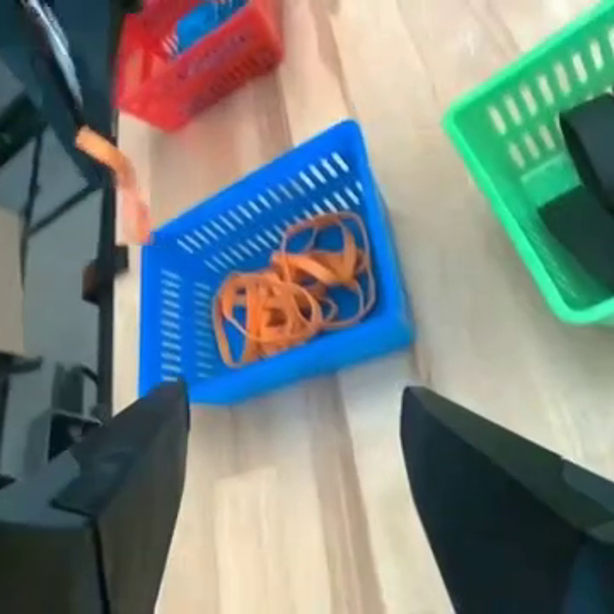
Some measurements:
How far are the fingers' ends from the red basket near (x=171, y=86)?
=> ~0.374 metres
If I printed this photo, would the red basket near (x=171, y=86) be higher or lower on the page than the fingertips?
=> Higher
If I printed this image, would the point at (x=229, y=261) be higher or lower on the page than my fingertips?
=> Higher
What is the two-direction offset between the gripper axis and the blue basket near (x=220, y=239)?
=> Left by 0.027 metres, then down by 0.023 metres
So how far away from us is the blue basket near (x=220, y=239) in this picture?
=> ~0.341 metres
